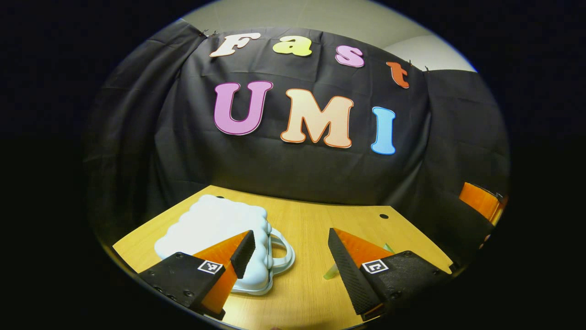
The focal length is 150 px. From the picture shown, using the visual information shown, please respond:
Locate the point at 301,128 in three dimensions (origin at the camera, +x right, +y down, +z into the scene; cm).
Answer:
(4.1, -21.4, 67.9)

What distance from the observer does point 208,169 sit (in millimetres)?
709

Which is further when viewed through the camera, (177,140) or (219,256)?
(177,140)

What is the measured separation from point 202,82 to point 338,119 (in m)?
0.80

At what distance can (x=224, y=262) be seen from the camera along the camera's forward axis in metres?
0.07

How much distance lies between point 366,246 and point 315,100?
0.72 meters

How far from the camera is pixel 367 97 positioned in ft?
2.17

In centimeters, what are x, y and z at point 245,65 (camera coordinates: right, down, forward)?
(-26.2, -63.3, 58.7)

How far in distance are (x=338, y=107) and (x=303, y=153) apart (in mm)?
329

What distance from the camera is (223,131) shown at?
2.114 ft

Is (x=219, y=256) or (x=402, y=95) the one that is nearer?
(x=219, y=256)

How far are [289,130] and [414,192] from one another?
3.175 feet

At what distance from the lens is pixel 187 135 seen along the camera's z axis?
2.079 feet

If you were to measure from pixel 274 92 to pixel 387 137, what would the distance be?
2.223ft

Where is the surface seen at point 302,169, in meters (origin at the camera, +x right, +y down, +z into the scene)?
(0.048, 0.013, 0.730)

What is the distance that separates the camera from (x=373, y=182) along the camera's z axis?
2.438 ft

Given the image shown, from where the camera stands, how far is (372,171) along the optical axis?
28.84 inches

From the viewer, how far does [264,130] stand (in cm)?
67.9

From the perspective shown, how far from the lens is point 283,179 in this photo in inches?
29.00

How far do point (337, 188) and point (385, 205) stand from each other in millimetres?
384

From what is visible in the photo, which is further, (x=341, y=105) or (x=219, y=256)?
(x=341, y=105)
